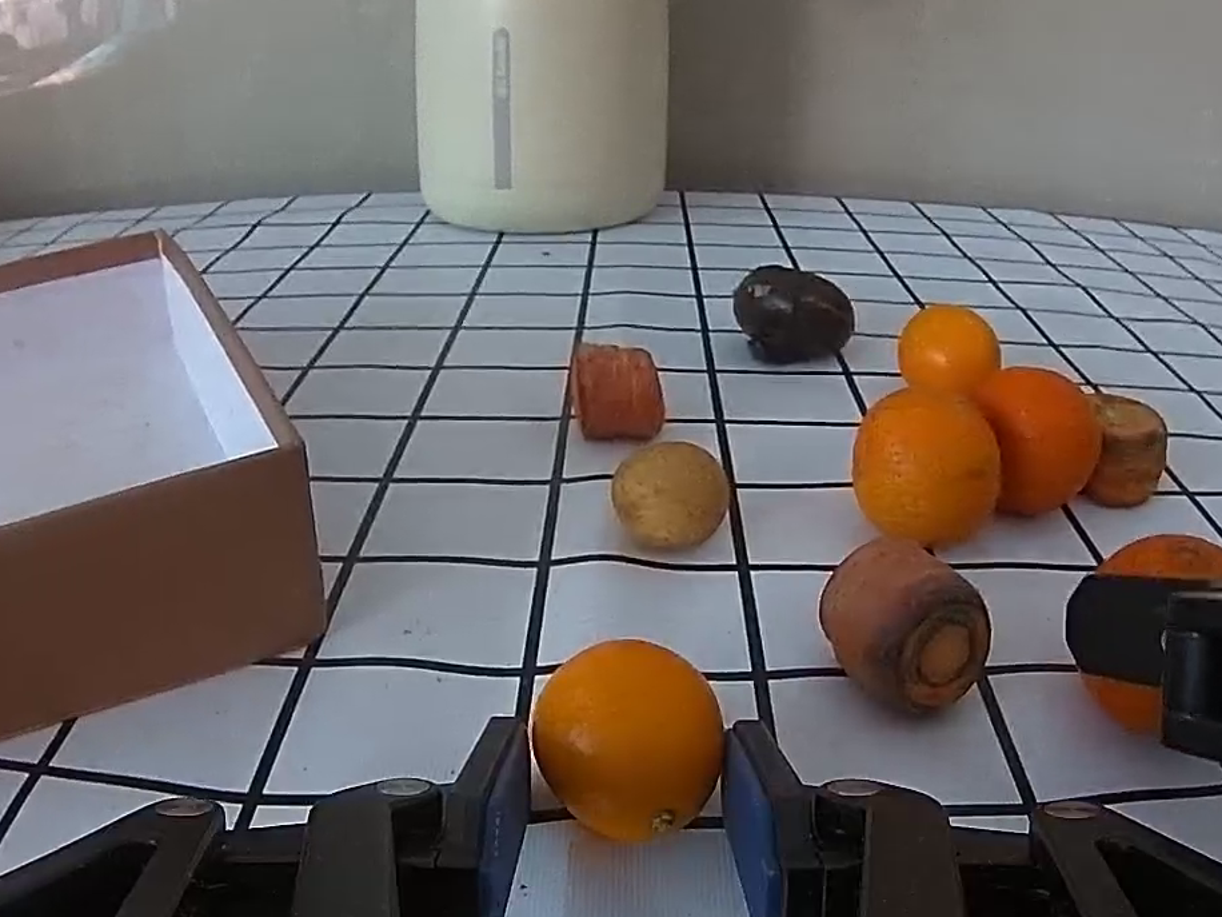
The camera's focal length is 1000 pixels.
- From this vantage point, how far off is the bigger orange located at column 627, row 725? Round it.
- 0.14 metres
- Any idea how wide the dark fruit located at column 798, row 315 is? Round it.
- 0.04 metres
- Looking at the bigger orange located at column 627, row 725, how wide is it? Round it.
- 0.03 metres
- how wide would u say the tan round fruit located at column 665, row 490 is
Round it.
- 0.03 metres
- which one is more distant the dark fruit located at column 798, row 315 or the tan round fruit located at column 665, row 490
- The dark fruit
